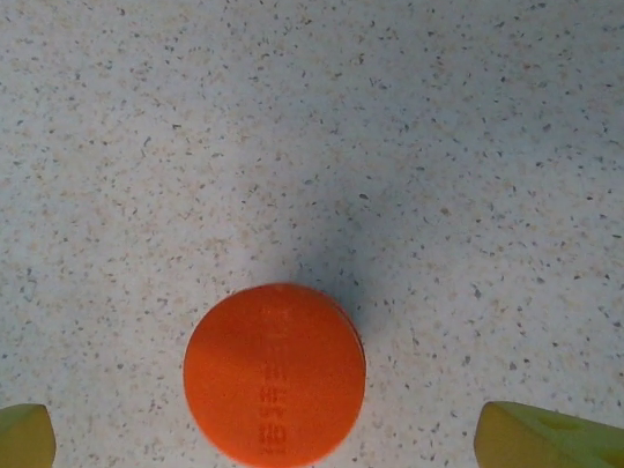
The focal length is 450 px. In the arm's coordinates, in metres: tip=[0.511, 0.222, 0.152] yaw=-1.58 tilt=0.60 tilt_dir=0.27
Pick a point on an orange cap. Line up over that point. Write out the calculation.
Orange cap: pixel (273, 368)
Spot straight below the gripper: (281, 399)
Offset right in the picture ≈ -0.002 m
Offset up in the picture ≈ 0.008 m
Picture right, in the arm's axes = (cos(yaw), sin(yaw)) = (cos(-1.58), sin(-1.58)) = (-0.009, -1.000)
Picture up, in the arm's axes = (-sin(yaw), cos(yaw)) = (1.000, -0.009)
Move = offset right · picture right + offset up · picture up = -0.002 · (-0.009, -1.000) + 0.008 · (1.000, -0.009) = (0.008, 0.002) m
New position = tip + move = (0.511, 0.222) + (0.008, 0.002) = (0.519, 0.224) m
Distance to move = √(0.008² + 0.002²) = 0.008 m
Lined up to begin with (within 0.02 m)? 0.008 < 0.02, so yes
